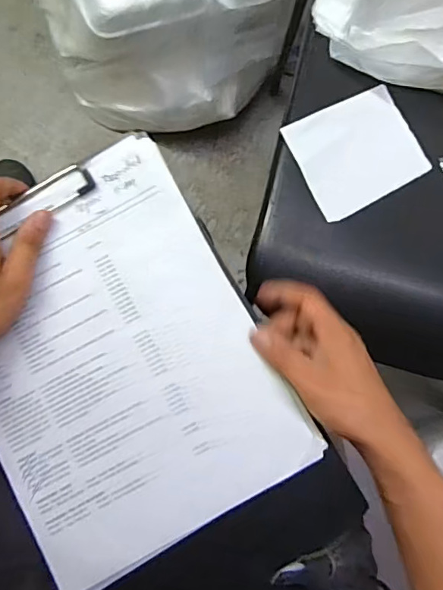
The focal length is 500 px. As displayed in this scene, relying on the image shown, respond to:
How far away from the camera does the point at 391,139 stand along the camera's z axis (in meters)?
0.563

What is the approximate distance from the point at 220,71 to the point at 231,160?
0.676ft

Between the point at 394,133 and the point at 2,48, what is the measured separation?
0.846 m

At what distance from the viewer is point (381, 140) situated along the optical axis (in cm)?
56.1

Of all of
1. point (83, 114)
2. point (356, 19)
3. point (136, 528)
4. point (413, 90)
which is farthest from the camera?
point (83, 114)

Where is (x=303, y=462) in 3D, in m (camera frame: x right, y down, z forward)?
(0.062, 0.126, 0.378)

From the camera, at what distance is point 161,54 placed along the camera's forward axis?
75.4cm

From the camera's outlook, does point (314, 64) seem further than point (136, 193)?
Yes

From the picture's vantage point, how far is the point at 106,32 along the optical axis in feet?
2.261

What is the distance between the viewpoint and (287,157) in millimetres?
527

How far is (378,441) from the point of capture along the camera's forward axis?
0.347m

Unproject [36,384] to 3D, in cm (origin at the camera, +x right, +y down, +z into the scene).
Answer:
(-14.4, 6.9, 38.9)

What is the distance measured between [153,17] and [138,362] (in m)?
0.532

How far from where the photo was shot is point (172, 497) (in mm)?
381

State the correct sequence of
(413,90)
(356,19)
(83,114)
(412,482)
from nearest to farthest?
(412,482)
(356,19)
(413,90)
(83,114)

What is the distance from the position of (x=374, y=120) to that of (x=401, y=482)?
1.298 feet

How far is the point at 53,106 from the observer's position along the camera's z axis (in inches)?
38.43

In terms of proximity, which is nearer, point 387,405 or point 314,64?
point 387,405

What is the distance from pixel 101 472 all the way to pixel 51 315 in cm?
12.7

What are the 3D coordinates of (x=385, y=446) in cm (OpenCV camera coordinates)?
(11.3, 10.4, 34.6)

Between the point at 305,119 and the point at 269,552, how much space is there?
0.423 m

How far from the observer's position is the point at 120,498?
38.3 centimetres

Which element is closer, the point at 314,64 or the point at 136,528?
the point at 136,528
